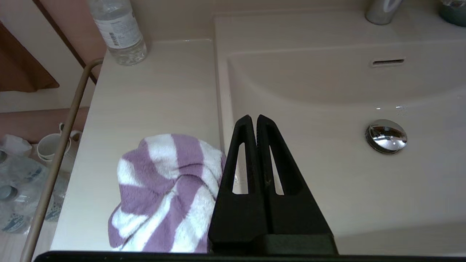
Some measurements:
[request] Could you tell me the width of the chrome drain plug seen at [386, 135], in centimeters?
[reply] 6.4 centimeters.
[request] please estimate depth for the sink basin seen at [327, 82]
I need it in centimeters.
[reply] 45.0 centimeters.
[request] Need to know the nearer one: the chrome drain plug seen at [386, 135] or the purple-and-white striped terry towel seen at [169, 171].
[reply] The purple-and-white striped terry towel.
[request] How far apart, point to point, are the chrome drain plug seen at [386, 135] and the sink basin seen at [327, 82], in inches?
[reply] 5.5 inches.
